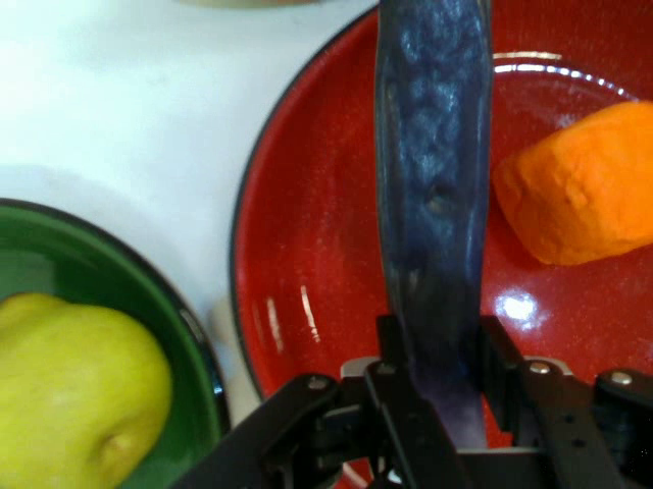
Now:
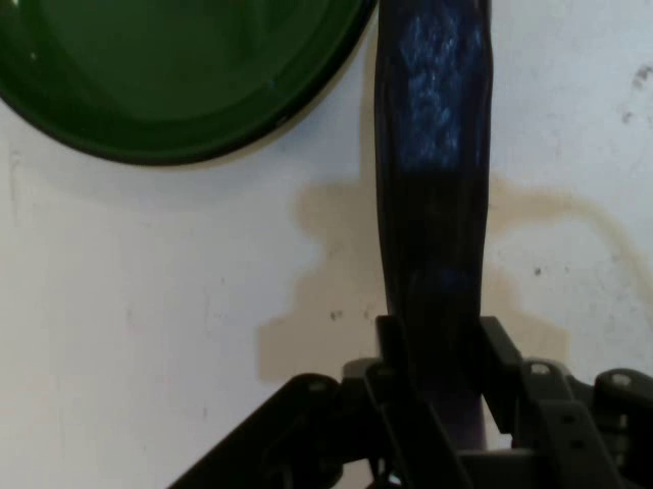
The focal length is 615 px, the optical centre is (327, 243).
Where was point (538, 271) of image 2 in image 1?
out of view
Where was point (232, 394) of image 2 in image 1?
out of view
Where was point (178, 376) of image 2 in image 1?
out of view
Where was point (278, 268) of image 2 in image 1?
out of view
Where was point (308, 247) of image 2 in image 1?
out of view
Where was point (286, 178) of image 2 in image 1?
out of view
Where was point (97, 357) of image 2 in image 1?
out of view
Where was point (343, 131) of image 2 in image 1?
out of view
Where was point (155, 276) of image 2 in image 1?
out of view
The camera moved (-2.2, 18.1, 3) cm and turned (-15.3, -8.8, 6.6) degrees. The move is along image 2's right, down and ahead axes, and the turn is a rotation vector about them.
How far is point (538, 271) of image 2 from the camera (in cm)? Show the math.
Match in image 1: out of view, so can't triangulate
Depth by eye ≈ 27.2 cm
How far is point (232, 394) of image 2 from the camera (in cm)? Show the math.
Match in image 1: out of view, so can't triangulate
Depth by eye ≈ 31.5 cm
